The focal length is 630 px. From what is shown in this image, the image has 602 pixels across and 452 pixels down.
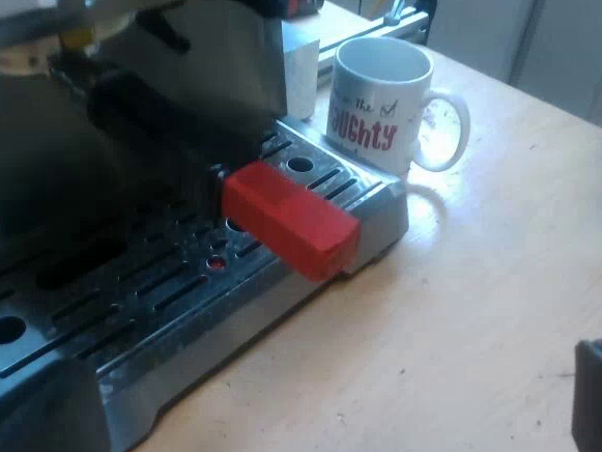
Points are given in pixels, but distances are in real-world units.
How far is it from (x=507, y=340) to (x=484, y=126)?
0.273 meters

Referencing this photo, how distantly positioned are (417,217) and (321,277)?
323 millimetres

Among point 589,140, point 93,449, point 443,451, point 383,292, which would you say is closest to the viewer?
point 93,449

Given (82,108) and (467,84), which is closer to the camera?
(82,108)

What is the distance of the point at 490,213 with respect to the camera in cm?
51.9

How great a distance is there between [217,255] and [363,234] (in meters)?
0.107

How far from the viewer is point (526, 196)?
54.1 cm

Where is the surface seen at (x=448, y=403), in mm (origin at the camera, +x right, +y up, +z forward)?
(89, -107, 374)

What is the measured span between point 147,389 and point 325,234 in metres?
0.172

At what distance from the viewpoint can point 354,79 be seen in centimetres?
48.4

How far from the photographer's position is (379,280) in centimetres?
44.9

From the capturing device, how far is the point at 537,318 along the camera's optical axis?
434mm

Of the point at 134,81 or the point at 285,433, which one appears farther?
the point at 285,433

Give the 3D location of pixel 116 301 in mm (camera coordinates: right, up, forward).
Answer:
(-100, -41, 343)

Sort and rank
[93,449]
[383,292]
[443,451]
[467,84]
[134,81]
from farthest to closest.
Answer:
[467,84] > [383,292] > [443,451] > [134,81] > [93,449]

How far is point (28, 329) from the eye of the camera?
0.324m

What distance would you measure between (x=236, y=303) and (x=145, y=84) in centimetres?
15.0

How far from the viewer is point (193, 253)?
375mm

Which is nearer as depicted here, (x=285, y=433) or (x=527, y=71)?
(x=285, y=433)

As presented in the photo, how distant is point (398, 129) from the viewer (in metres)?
0.509

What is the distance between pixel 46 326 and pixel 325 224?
19.5 cm

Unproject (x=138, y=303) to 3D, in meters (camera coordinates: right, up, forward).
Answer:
(-0.088, -0.042, 0.343)

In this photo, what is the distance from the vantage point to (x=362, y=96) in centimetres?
48.9
